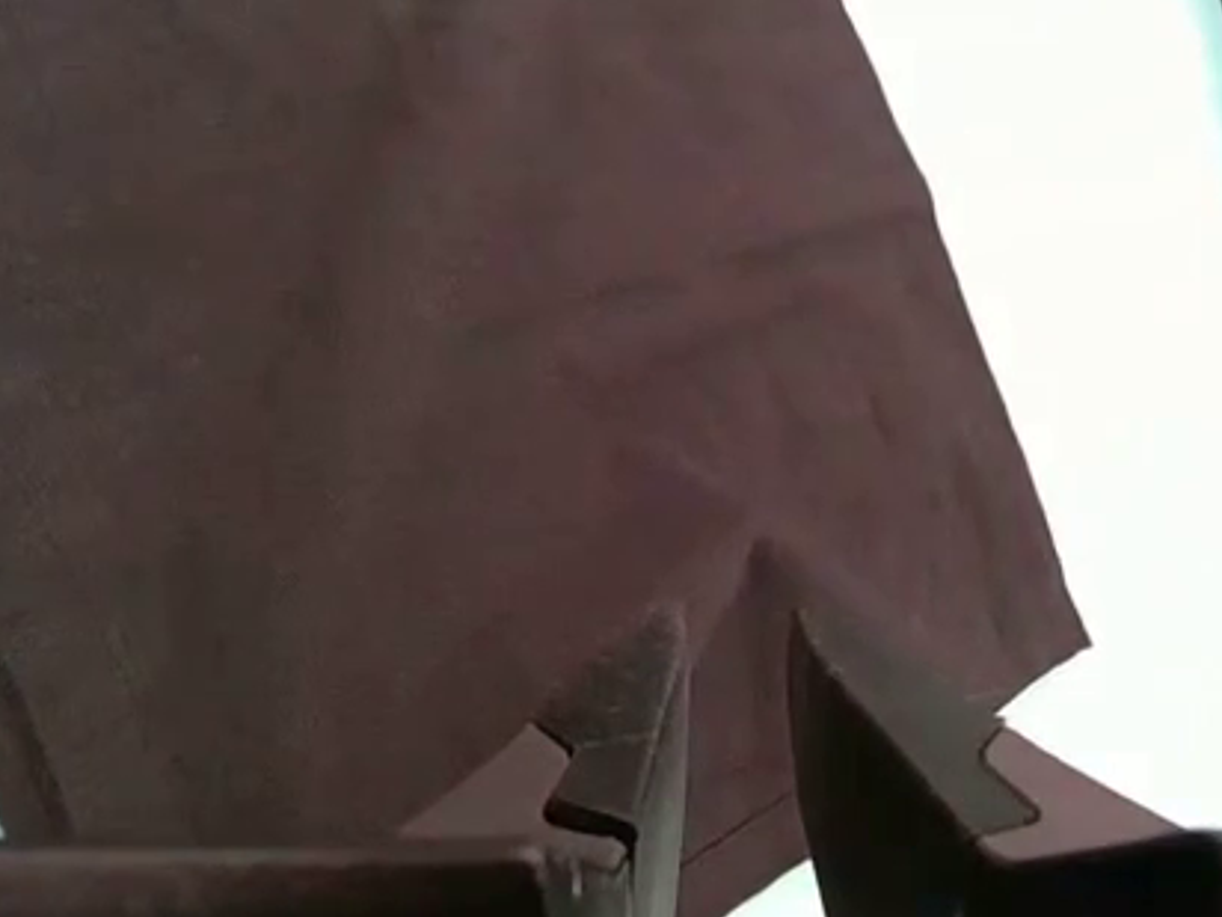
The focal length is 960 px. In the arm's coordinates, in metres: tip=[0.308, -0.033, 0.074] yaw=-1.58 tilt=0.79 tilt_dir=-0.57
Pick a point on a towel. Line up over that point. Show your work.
Towel: pixel (366, 330)
Spot straight below the gripper: (508, 689)
Offset right in the image ≈ -0.032 m
Offset up in the image ≈ 0.061 m
Image right, in the arm's axes = (cos(yaw), sin(yaw)) = (cos(-1.58), sin(-1.58)) = (-0.009, -1.000)
Image up, in the arm's axes = (-sin(yaw), cos(yaw)) = (1.000, -0.009)
Move = offset right × image right + offset up × image up = -0.032 × (-0.009, -1.000) + 0.061 × (1.000, -0.009) = (0.061, 0.031) m
Target = tip + move = (0.308, -0.033) + (0.061, 0.031) = (0.369, -0.002) m
Distance to move = √(0.061² + 0.031²) = 0.068 m
Lined up to begin with (within 0.02 m)? 0.068 ≥ 0.02, so no
